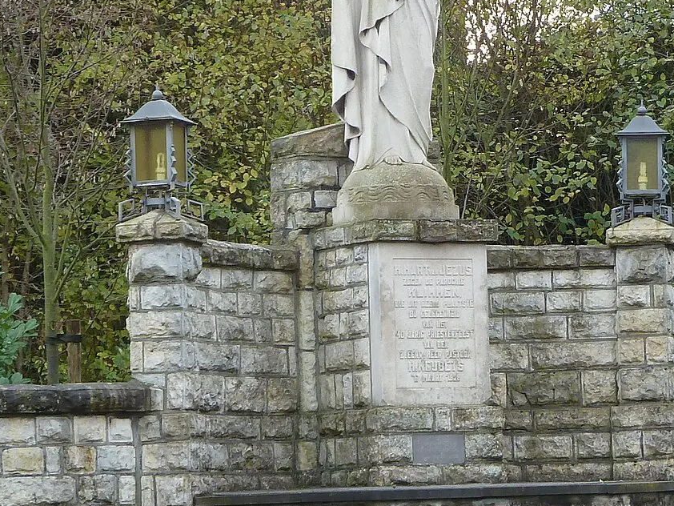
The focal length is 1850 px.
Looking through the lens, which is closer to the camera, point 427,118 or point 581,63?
point 427,118

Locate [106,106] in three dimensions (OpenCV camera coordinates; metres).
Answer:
(-2.55, -1.63, 20.78)

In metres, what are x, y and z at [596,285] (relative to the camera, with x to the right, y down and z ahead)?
(2.12, 0.27, 15.03)

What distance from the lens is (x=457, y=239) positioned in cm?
1439

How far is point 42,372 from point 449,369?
862 cm

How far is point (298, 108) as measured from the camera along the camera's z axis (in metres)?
20.6

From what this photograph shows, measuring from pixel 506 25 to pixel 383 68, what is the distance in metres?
6.78

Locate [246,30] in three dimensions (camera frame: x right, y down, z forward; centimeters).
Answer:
(-103, -255, 2131)

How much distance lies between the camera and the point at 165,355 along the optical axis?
548 inches

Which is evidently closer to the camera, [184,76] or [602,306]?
[602,306]

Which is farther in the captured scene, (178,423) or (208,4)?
(208,4)

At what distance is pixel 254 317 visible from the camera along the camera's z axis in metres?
14.7

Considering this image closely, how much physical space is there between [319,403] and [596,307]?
93.8 inches

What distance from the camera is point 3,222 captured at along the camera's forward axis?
71.1 feet

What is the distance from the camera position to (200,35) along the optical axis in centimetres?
2136

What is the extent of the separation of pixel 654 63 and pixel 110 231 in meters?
6.40

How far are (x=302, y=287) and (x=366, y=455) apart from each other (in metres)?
1.55

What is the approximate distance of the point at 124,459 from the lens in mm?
13688

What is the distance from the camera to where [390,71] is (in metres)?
14.6

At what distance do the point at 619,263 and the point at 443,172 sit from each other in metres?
5.28

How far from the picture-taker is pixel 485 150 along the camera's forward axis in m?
21.2
